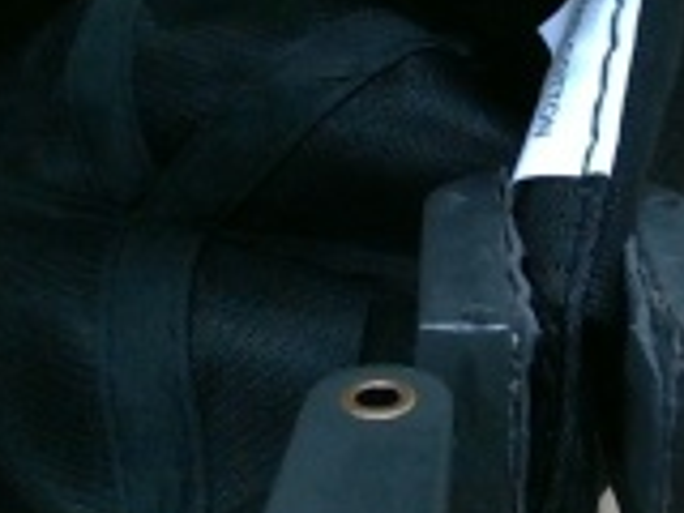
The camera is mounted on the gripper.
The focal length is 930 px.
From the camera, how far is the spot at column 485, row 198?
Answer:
roughly 96 mm
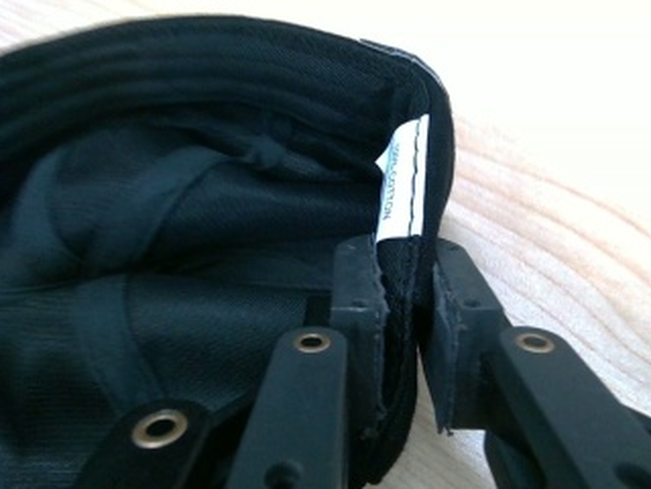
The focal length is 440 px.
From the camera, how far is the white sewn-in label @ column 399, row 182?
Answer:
roughly 101 mm
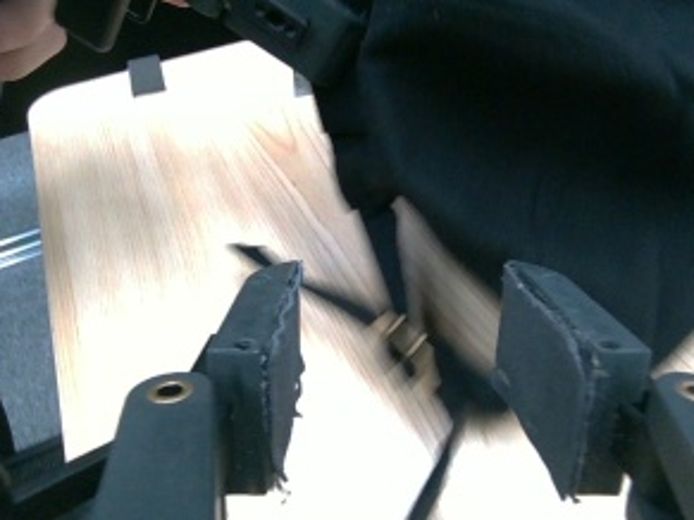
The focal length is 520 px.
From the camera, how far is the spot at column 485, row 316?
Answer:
roughly 194 mm
